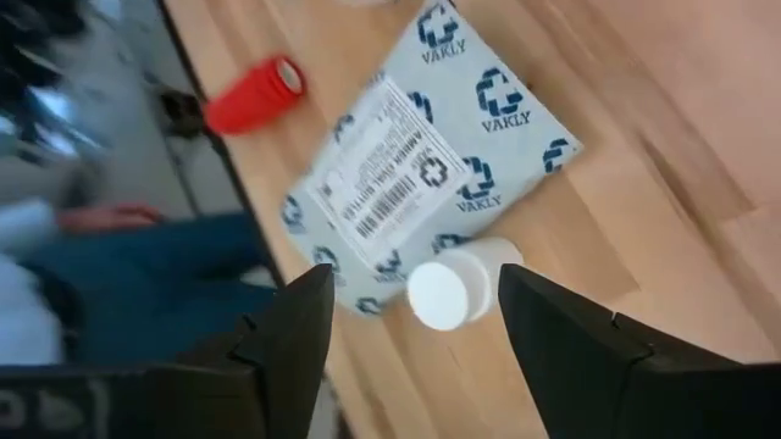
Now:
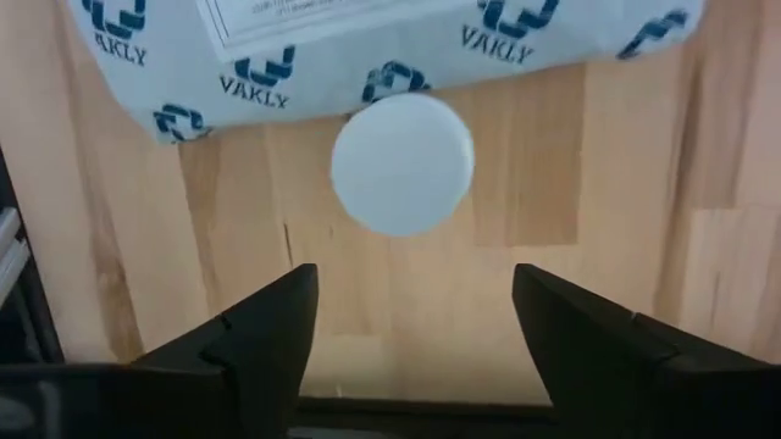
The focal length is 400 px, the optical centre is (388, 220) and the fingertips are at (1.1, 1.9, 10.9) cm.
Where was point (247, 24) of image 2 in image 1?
[371, 246]
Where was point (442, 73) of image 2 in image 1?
[465, 228]
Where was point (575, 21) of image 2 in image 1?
[505, 175]
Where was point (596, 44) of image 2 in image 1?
[527, 176]
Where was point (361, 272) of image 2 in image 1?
[504, 365]
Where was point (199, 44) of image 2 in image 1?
[358, 264]
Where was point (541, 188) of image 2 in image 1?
[587, 258]
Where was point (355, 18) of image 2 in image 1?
[413, 224]
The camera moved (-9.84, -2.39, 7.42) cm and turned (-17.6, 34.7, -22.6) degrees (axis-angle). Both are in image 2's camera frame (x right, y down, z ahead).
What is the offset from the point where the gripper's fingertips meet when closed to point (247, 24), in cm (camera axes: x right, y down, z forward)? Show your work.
In image 1: (371, 246)
Lens distortion: small
With the camera's turn undone = (371, 246) rotated by (17.6, -34.7, 22.6) degrees = (102, 40)
Shift in x = 102 − 247 = -145 px
Pixels from centre = 102 − 388 = -286 px
Depth = (focal length × move right − pixels from centre × move ahead) ÷ shift = (400 × (-9.84) − (-286) × 7.42) ÷ (-145) = (-3936 − (-2122.12)) ÷ (-145) = -1813.88 ÷ (-145) = 12.5 cm
Right of the camera = (x − centre x) × depth ÷ focal length = (247 − 388) × 12.5 ÷ 400 = -4.4 cm
Down from the camera = (y − centre y) × depth ÷ focal length = (24 − 220) × 12.5 ÷ 400 = -6.1 cm
Offset = (right, down, depth) − fingertips = (-4.4, -6.1, 12.5) − (1.1, 1.9, 10.9) = (-5.5, -8.0, 1.6) cm
If I closed now, would that point be between the fingertips? no
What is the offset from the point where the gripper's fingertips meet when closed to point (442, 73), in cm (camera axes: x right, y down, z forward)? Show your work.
In image 1: (465, 228)
Lens distortion: small
With the camera's turn undone = (465, 228) rotated by (17.6, -34.7, 22.6) degrees = (232, 77)
Shift in x = 232 − 442 = -210 px
Pixels from centre = 232 − 388 = -156 px
Depth = (focal length × move right − pixels from centre × move ahead) ÷ shift = (400 × (-9.84) − (-156) × 7.42) ÷ (-210) = (-3936 − (-1157.52)) ÷ (-210) = -2778.48 ÷ (-210) = 13.2 cm
Right of the camera = (x − centre x) × depth ÷ focal length = (442 − 388) × 13.2 ÷ 400 = 1.8 cm
Down from the camera = (y − centre y) × depth ÷ focal length = (73 − 220) × 13.2 ÷ 400 = -4.9 cm
Offset = (right, down, depth) − fingertips = (1.8, -4.9, 13.2) − (1.1, 1.9, 10.9) = (0.7, -6.8, 2.3) cm
If I closed now, would that point be between the fingertips? no
